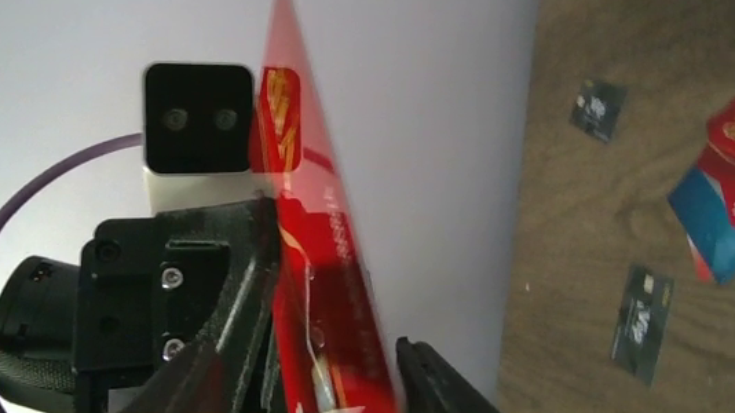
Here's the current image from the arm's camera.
In an unmirrored copy of the camera image, which side of the red VIP card near (343, 390) would the dark card near (642, 321) appear on: left or right?
right
If a vertical line swept across the image from left to right, which would it hit last: the dark card near (642, 321) or the red VIP card near (343, 390)?
the dark card
If a photographer sorted just the red VIP card near (343, 390) and the dark card near (642, 321) into near and far layers, would the dark card near (642, 321) go in the foreground or the background?
the background
